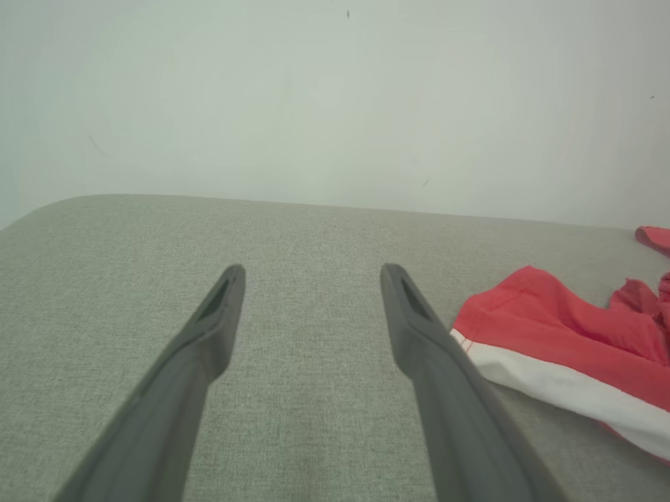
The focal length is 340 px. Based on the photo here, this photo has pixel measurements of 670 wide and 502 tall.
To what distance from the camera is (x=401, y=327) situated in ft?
0.297

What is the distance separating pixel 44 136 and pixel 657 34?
1061mm

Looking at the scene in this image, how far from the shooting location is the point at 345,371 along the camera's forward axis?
227 millimetres

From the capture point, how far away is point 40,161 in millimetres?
550

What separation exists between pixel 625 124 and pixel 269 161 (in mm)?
667

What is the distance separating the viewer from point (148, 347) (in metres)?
0.220

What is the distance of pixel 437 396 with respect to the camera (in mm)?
74

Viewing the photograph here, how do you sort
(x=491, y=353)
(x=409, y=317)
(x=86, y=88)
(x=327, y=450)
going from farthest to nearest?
(x=86, y=88) > (x=491, y=353) > (x=327, y=450) > (x=409, y=317)

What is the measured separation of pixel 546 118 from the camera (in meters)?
0.638

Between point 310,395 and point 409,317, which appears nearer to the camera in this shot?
point 409,317

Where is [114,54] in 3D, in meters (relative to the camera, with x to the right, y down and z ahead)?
(-0.342, -0.306, 0.501)

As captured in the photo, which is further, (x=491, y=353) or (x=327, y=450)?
(x=491, y=353)

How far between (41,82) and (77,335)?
520mm

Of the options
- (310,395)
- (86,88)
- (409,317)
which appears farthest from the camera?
(86,88)

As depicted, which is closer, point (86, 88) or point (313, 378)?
point (313, 378)

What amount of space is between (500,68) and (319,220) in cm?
43.1

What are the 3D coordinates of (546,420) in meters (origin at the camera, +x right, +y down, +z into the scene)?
(0.136, 0.109, 0.220)

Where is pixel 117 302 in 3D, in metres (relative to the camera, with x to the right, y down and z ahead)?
(-0.172, 0.041, 0.253)

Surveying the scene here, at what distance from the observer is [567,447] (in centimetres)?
20.7

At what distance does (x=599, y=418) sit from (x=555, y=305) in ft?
0.359

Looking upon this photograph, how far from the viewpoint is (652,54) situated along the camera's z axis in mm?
609

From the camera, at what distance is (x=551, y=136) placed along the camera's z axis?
65.5 cm

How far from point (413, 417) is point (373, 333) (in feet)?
0.220
